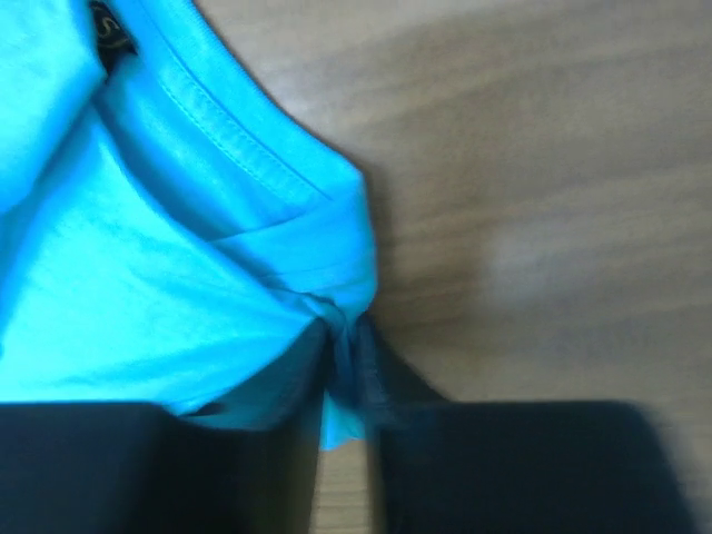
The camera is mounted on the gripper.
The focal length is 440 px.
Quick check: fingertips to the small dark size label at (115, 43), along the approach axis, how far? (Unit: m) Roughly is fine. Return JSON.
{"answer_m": 0.05}

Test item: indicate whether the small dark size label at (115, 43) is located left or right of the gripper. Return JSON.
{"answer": "left"}

